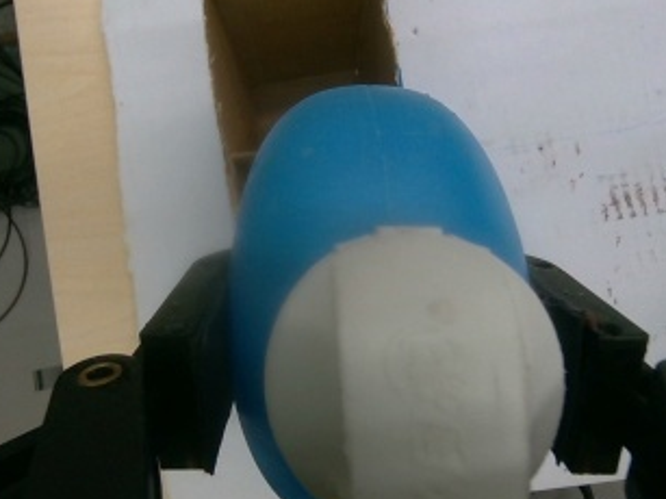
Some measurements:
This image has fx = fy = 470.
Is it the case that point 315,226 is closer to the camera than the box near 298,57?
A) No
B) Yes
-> B
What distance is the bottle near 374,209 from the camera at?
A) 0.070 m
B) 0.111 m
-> A
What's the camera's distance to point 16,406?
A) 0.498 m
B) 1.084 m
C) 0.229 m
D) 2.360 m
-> B
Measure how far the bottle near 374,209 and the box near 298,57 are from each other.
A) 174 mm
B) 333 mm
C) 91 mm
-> B
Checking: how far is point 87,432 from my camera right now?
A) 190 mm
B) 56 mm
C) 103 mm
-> B
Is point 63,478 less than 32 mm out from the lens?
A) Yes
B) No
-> B
